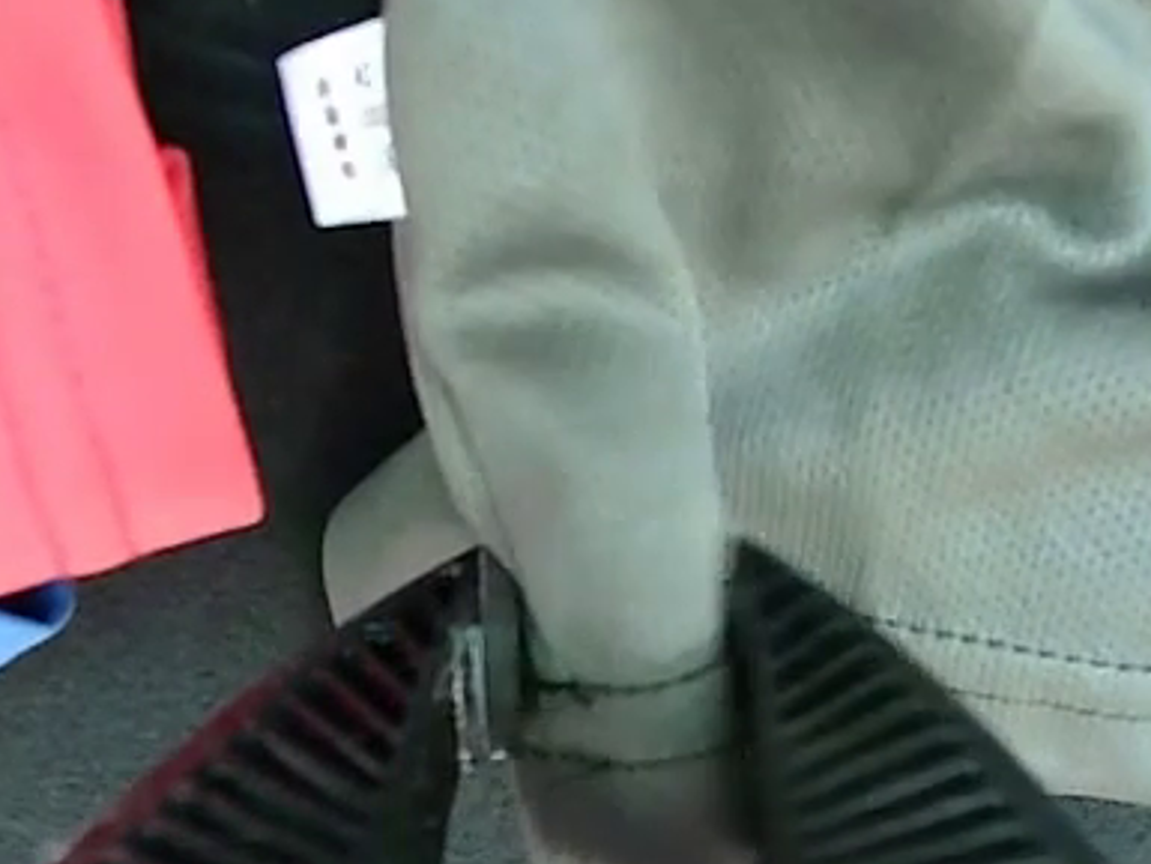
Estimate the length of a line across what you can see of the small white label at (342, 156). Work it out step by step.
True span: about 1.8 cm
Opposite edges: (329, 35), (350, 225)
Span in pixels = sqrt((350 - 329)^2 + (225 - 35)^2) = 191 px
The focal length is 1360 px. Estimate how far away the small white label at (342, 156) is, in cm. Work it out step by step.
Depth = focal length * true span / span in pixels = 1360 * 1.8 / 191 = 12.8 cm
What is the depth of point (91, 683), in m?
0.18
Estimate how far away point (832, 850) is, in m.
0.09
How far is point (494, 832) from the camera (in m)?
0.19
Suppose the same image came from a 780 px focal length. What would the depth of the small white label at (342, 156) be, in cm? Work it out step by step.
Depth = focal length * true span / span in pixels = 780 * 1.8 / 191 = 7.4 cm
